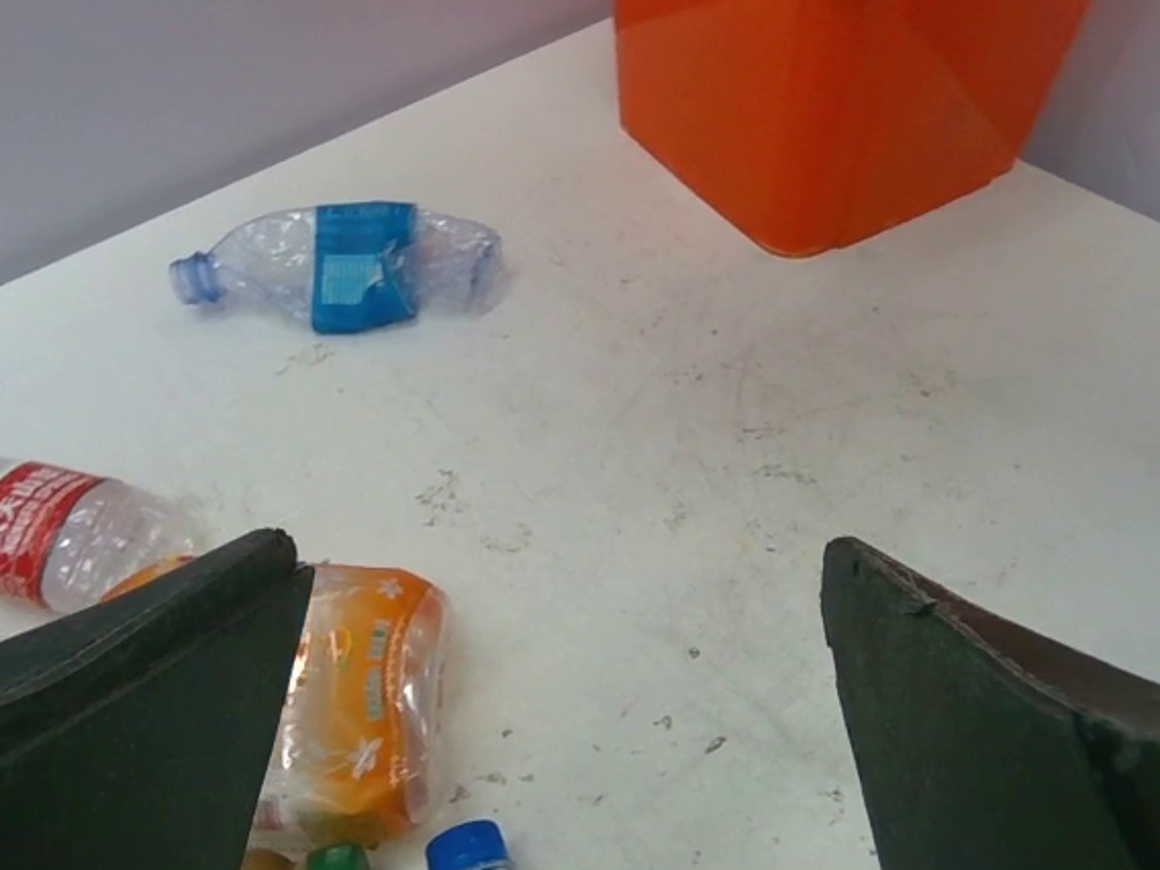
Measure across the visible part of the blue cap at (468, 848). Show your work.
Physical size: about 2.8 cm
Edge pixels: (429, 864), (501, 835)
Size in pixels = sqrt((501 - 429)^2 + (864 - 835)^2) = 78 px
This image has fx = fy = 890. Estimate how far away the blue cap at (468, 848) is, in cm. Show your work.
Distance from the camera = focal length * physical size / size in pixels = 890 * 2.8 / 78 = 31.9 cm
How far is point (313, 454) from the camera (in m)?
0.498
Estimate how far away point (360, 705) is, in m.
0.335
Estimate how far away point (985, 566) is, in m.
0.442
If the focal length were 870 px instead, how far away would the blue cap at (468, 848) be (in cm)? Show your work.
Distance from the camera = focal length * physical size / size in pixels = 870 * 2.8 / 78 = 31.2 cm
